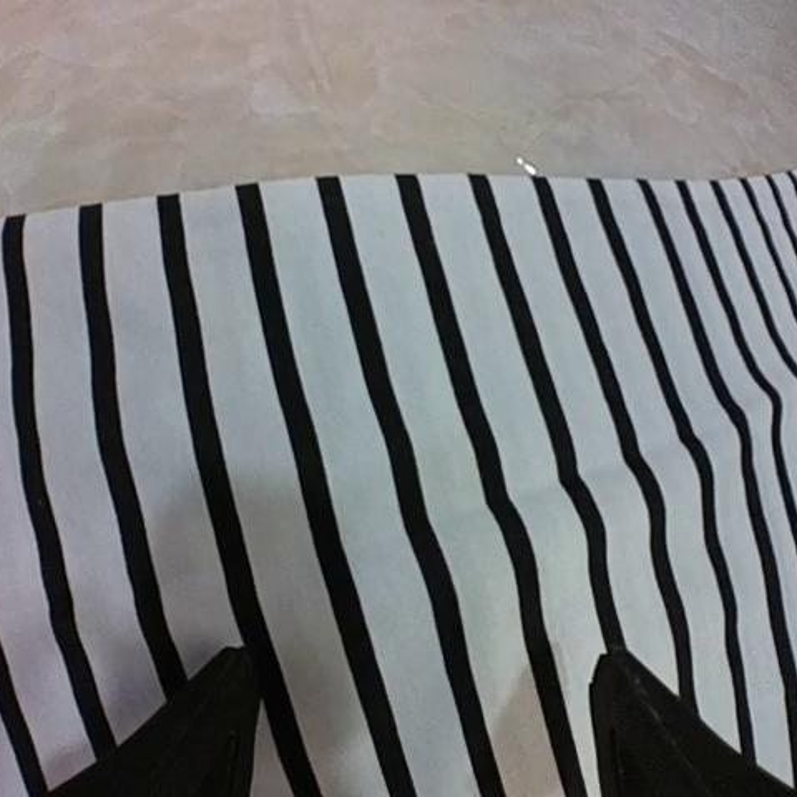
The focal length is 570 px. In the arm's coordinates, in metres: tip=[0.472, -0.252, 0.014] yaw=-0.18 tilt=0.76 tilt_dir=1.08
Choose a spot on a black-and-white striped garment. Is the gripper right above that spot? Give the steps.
Black-and-white striped garment: pixel (429, 440)
Spot straight below the gripper: (405, 668)
Error right in the picture ≈ 0.005 m
Error up in the picture ≈ 0.048 m
Picture right, in the arm's axes = (cos(yaw), sin(yaw)) = (cos(-0.18), sin(-0.18)) = (0.984, -0.179)
Picture up, in the arm's axes = (-sin(yaw), cos(yaw)) = (0.179, 0.984)
Move = error right × picture right + error up × picture up = 0.005 × (0.984, -0.179) + 0.048 × (0.179, 0.984) = (0.014, 0.046) m
Target = tip + move = (0.472, -0.252) + (0.014, 0.046) = (0.486, -0.206) m
Length of the move = √(0.014² + 0.046²) = 0.048 m
Lined up (within 0.02 m)? 0.048 ≥ 0.02, so no
